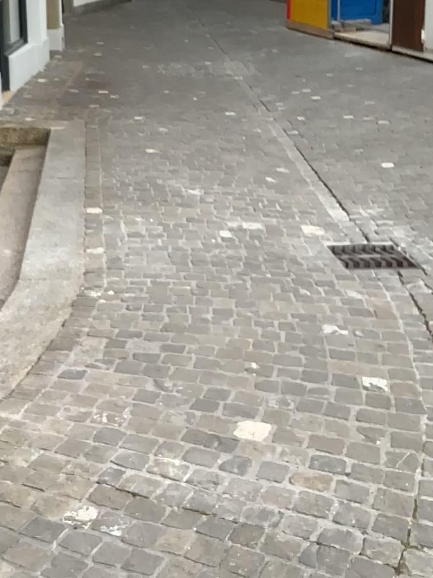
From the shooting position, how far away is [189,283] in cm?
435

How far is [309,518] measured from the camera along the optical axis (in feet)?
8.82

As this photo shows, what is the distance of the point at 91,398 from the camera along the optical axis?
10.7 feet

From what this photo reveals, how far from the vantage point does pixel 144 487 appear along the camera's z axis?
2.78 m

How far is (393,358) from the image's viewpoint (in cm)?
370

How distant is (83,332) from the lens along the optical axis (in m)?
3.80

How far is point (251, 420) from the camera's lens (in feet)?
10.4

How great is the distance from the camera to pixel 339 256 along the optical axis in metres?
4.79

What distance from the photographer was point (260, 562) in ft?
8.20
